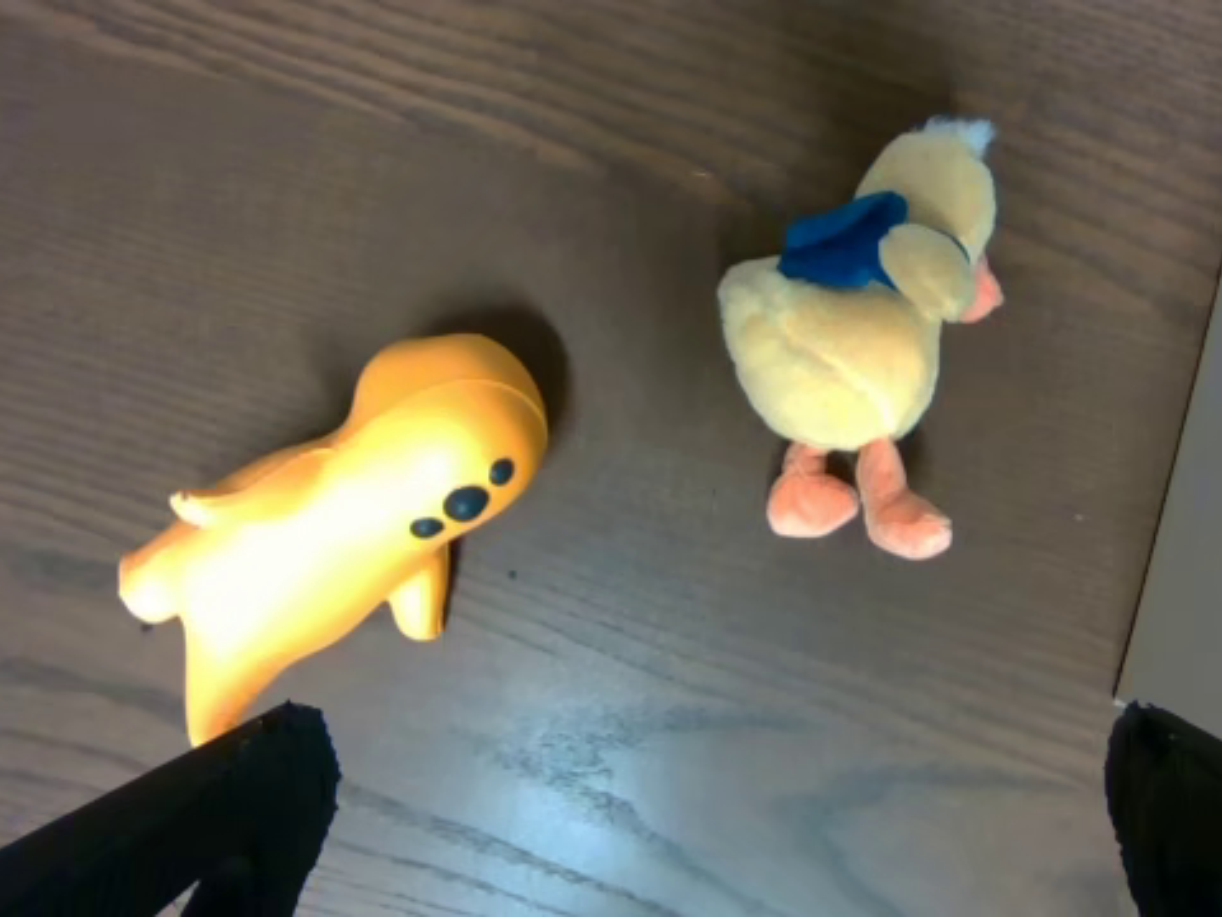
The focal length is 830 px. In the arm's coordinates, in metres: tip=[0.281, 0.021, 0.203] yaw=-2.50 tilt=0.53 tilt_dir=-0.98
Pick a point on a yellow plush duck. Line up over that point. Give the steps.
Yellow plush duck: at (838, 306)
Going straight down, the gripper lands at: (687, 590)
Gap right in the image ~ 0.044 m
Gap up in the image ~ 0.092 m
Image right, in the arm's axes = (cos(yaw), sin(yaw)) = (cos(-2.50), sin(-2.50)) = (-0.801, -0.598)
Image up, in the arm's axes = (-sin(yaw), cos(yaw)) = (0.598, -0.801)
Move = gap right * image right + gap up * image up = 0.044 * (-0.801, -0.598) + 0.092 * (0.598, -0.801) = (0.020, -0.100) m
New position = tip + move = (0.281, 0.021) + (0.020, -0.100) = (0.301, -0.079) m
Length of the move = sqrt(0.020**2 + (-0.100)**2) = 0.102 m
Lined up already (within 0.02 m)? 0.102 >= 0.02, so no
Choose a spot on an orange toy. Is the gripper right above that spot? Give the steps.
Orange toy: at (316, 536)
Going straight down, the gripper lands at: (687, 590)
Gap right in the image ~ -0.111 m
Gap up in the image ~ 0.020 m
Image right, in the arm's axes = (cos(yaw), sin(yaw)) = (cos(-2.50), sin(-2.50)) = (-0.801, -0.598)
Image up, in the arm's axes = (-sin(yaw), cos(yaw)) = (0.598, -0.801)
Move = gap right * image right + gap up * image up = -0.111 * (-0.801, -0.598) + 0.020 * (0.598, -0.801) = (0.101, 0.050) m
New position = tip + move = (0.281, 0.021) + (0.101, 0.050) = (0.382, 0.071) m
Length of the move = sqrt(0.101**2 + 0.050**2) = 0.113 m
Lined up (within 0.02 m)? 0.113 >= 0.02, so no
